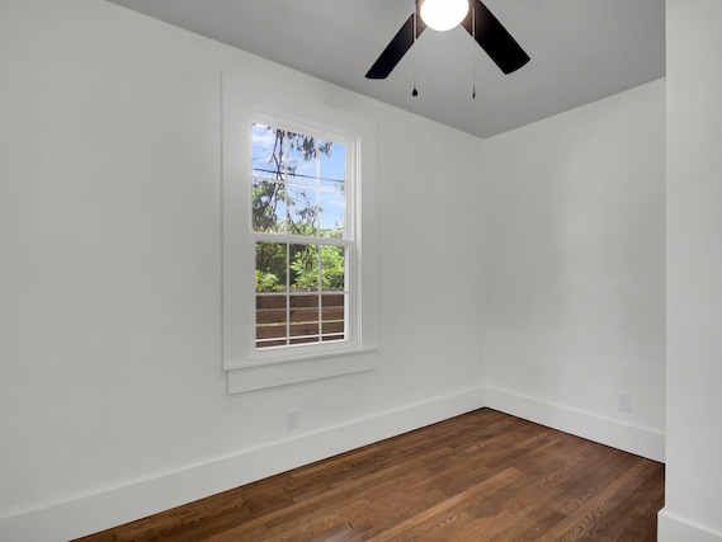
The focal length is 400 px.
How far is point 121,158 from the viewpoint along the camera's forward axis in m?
2.08

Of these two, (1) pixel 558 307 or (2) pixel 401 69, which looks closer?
(2) pixel 401 69

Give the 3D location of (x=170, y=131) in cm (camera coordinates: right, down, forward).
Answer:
(-103, -76, 222)

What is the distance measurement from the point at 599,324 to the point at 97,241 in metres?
3.29

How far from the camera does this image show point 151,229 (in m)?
2.16

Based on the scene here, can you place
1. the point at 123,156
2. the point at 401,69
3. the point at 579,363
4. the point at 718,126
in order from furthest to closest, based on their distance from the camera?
the point at 579,363, the point at 401,69, the point at 123,156, the point at 718,126

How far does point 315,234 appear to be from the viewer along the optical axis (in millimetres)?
2862

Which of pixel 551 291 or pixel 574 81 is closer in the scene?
pixel 574 81

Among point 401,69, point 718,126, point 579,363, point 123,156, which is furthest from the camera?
point 579,363

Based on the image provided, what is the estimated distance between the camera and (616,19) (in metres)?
2.06

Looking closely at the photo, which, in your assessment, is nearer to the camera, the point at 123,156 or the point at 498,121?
the point at 123,156

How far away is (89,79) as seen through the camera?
2.01 metres

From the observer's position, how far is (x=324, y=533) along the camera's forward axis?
193cm

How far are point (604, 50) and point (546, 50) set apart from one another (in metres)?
0.34

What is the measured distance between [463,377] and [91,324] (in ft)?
9.40

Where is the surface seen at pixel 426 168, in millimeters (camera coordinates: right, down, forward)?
(562, -870, 3385)

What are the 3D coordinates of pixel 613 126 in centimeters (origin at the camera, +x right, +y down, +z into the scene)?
(186, -107, 290)

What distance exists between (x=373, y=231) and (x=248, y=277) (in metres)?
1.02

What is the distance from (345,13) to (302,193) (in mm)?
1137

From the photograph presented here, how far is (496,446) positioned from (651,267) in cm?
166

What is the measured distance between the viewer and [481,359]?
3.80 m

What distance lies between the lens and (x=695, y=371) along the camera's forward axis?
5.50 ft

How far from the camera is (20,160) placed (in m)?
1.86
